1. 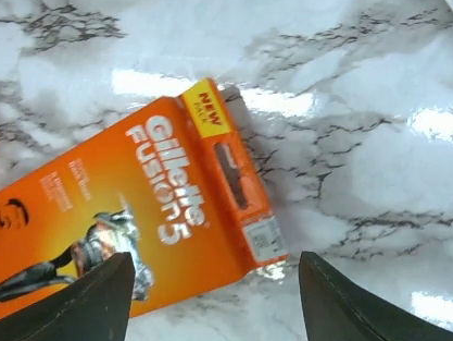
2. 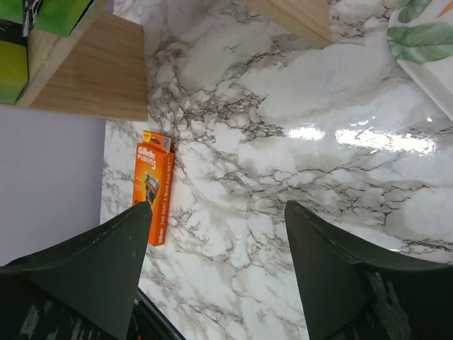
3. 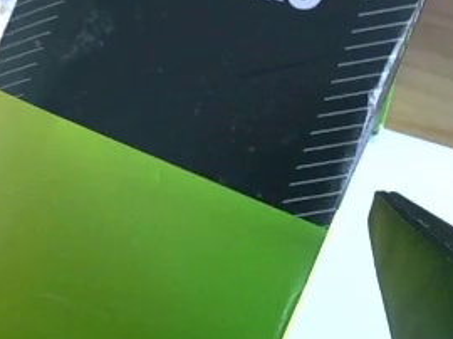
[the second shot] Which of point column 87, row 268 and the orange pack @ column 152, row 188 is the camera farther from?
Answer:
The orange pack @ column 152, row 188 is the farther one.
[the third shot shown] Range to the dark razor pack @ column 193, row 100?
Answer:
Approximately 9.2cm.
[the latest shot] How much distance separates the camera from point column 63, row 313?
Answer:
The depth is 9.1cm.
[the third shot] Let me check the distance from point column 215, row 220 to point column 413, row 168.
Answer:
About 97.6cm.
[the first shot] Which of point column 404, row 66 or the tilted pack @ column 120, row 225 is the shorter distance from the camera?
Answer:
That's point column 404, row 66.
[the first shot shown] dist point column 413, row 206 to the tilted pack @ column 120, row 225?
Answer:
It's about 15.1cm.
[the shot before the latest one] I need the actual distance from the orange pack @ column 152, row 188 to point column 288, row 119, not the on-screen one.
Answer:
I get 29.3cm.
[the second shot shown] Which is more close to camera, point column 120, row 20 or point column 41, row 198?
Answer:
It's point column 120, row 20.
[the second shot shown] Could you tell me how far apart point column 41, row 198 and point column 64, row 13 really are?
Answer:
Roughly 64.1cm.
